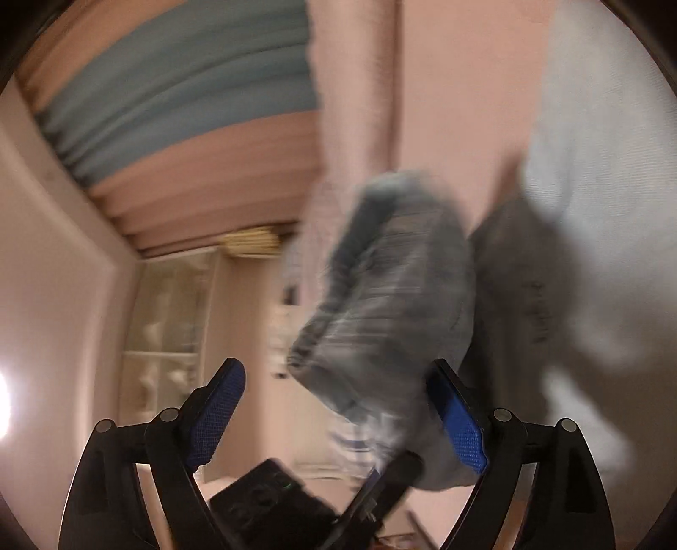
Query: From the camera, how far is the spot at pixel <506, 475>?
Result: 42 mm.
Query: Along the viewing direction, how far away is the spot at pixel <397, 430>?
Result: 101 mm.
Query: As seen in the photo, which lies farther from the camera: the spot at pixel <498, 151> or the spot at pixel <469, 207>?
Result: The spot at pixel <469, 207>.
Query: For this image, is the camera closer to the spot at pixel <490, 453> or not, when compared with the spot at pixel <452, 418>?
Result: Yes.
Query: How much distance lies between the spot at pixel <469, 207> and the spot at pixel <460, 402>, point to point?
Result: 191 mm.
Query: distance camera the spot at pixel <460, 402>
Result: 77 mm.
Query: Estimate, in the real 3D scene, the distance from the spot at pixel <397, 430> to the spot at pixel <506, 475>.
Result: 62 mm.
